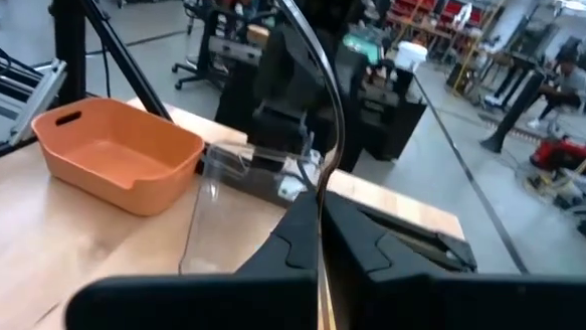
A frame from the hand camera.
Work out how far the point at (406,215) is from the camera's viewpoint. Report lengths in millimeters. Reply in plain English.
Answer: Roughly 649 millimetres from the viewpoint.
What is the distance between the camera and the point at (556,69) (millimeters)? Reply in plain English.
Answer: It's roughly 4271 millimetres from the lens.
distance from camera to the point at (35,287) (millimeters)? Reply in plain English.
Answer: Close to 322 millimetres.
